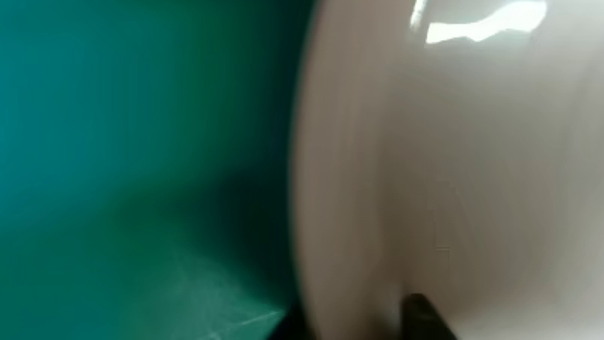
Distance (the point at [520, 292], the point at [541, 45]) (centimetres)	4.8
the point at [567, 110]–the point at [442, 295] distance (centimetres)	4.2
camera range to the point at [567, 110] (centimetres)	8.4
